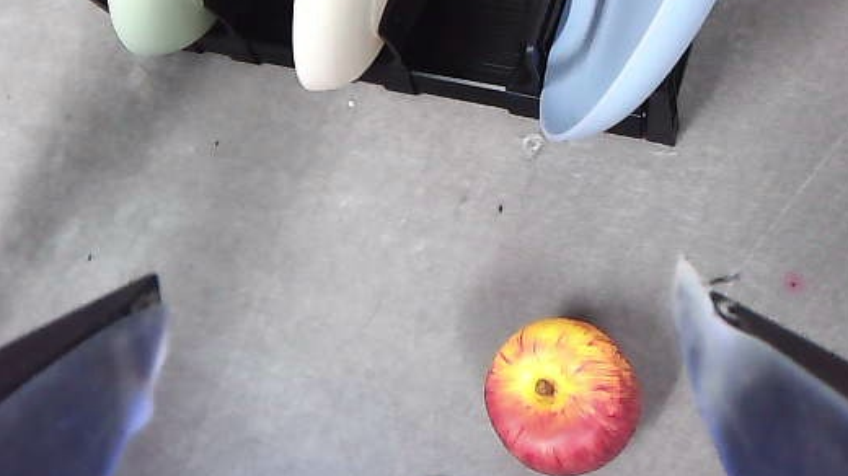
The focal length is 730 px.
You're trying to reach the apple. Move left or right?
Answer: right
